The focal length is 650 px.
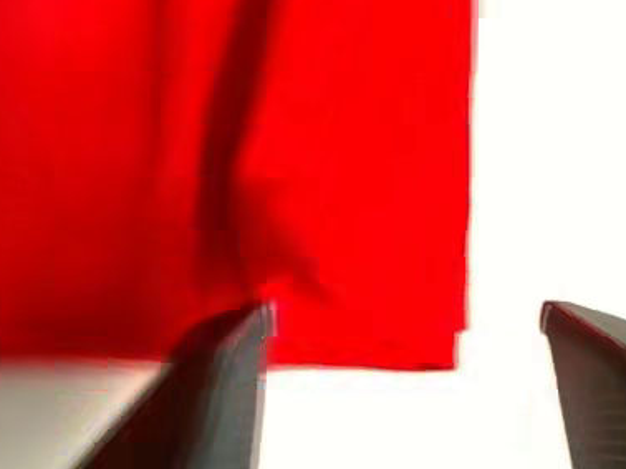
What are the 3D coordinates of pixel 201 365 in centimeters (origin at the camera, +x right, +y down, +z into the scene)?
(-1.3, 1.5, 7.6)

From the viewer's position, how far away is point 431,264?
0.152m

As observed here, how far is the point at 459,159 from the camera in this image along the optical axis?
17.0 centimetres

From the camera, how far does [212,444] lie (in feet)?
0.221

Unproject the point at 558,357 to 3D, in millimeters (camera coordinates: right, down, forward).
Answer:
(39, 19, 99)

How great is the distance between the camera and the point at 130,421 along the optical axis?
0.226 ft

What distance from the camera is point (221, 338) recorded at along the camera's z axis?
0.266 feet

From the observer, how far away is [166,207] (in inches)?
4.48

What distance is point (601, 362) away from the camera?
3.04 inches

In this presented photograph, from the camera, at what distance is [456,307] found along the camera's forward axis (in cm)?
15.8

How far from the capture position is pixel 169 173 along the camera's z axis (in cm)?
11.6
